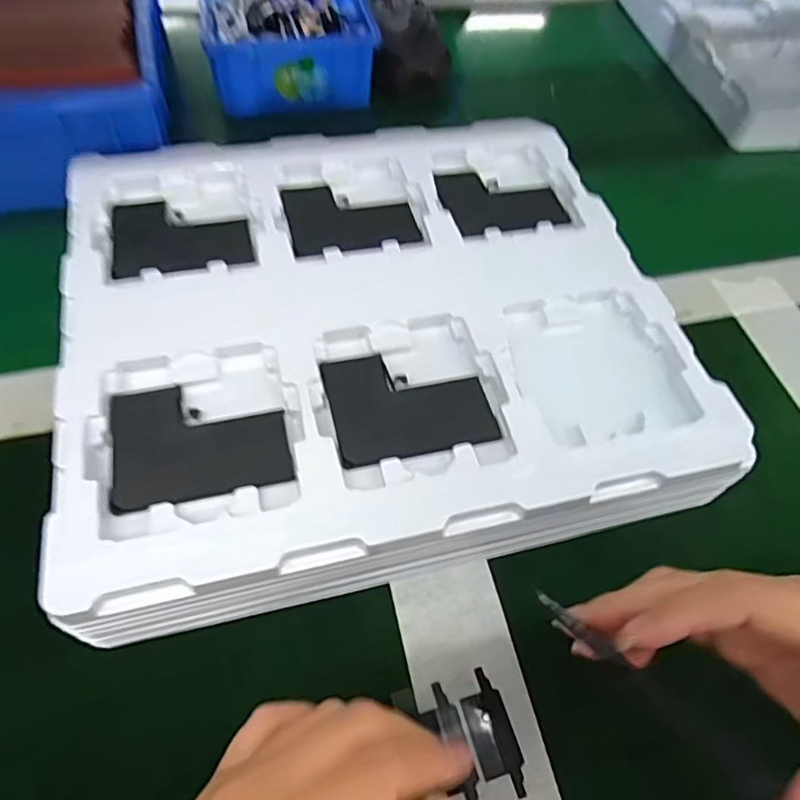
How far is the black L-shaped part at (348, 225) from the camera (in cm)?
35.5
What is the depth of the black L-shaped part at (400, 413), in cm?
28.4
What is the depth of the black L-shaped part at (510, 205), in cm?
37.4
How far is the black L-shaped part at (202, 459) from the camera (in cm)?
26.5
